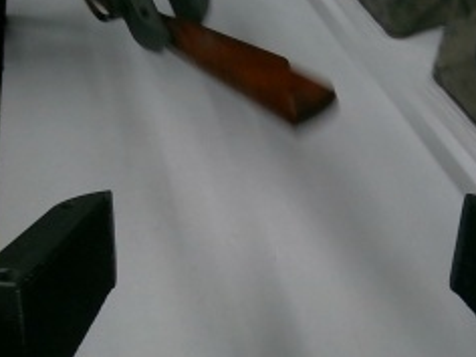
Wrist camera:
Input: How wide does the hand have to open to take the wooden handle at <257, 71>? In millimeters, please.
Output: 15
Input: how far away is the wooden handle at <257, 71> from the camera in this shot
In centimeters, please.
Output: 14.7
